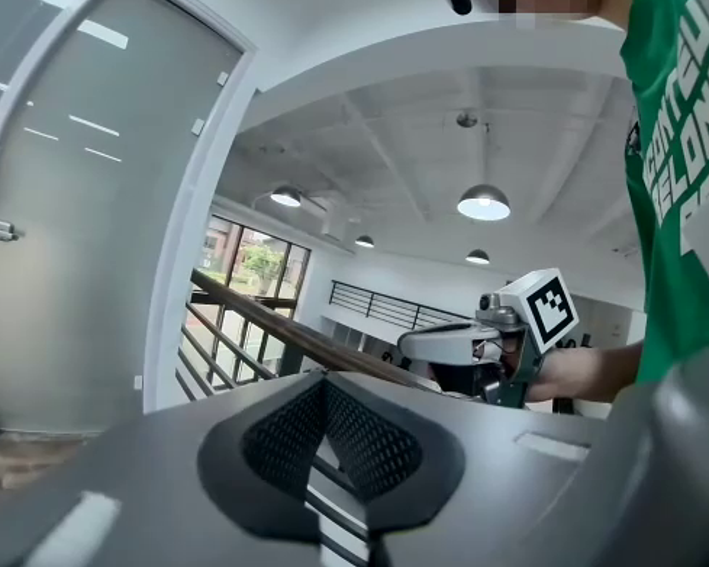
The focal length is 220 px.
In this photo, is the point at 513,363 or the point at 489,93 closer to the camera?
the point at 513,363

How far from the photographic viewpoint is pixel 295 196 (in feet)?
10.531

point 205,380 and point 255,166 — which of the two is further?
point 255,166

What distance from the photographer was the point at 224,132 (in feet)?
2.762

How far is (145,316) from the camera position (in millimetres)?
783

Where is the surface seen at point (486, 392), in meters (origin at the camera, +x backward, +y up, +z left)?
(-0.203, -0.113, -0.137)

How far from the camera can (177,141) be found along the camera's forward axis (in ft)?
2.306

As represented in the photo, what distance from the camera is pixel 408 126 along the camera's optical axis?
2.688 meters

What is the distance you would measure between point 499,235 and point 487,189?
3826 millimetres

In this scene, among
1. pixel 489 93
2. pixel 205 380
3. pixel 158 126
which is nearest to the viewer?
pixel 158 126

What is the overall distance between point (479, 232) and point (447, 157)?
2593 millimetres

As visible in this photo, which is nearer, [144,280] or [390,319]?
[144,280]

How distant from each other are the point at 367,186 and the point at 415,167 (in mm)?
1235

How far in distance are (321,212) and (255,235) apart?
196.0 centimetres

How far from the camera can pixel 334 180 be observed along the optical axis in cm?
428.5

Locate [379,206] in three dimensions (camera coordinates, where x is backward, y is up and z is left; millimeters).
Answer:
(-5179, 1875, -629)

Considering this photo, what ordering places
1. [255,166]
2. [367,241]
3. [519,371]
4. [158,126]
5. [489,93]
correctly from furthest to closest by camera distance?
[367,241]
[255,166]
[489,93]
[158,126]
[519,371]

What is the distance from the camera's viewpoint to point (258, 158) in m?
3.716

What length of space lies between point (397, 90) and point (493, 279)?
15.322ft

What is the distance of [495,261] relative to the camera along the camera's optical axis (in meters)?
4.859

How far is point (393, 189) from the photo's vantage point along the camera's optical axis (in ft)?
14.739

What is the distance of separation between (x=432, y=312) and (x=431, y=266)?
3.981 feet

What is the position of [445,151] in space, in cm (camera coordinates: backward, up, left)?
(-302.1, 203.8, -148.9)
